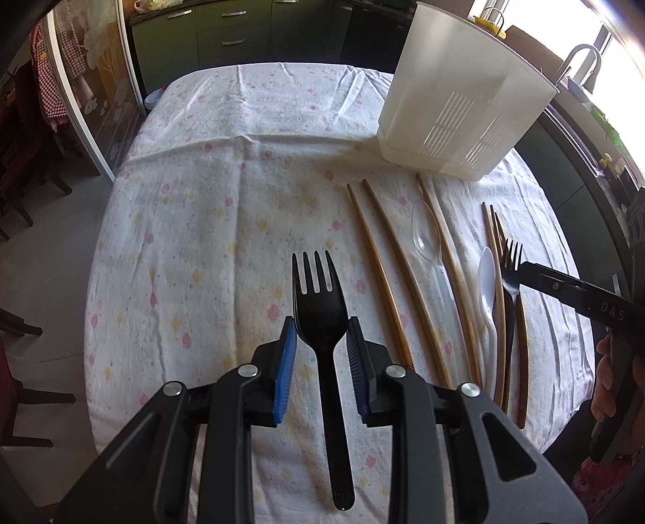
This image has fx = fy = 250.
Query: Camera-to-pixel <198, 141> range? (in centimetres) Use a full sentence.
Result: From the viewpoint of this photo, pixel <198, 141> is 20 centimeters away.
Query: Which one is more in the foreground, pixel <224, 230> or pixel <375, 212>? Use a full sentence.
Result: Looking at pixel <224, 230> and pixel <375, 212>, what sits nearer the lens is pixel <224, 230>.
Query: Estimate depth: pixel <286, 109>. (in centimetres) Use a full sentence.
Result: As far as I can tell, pixel <286, 109> is 24 centimeters from the camera.
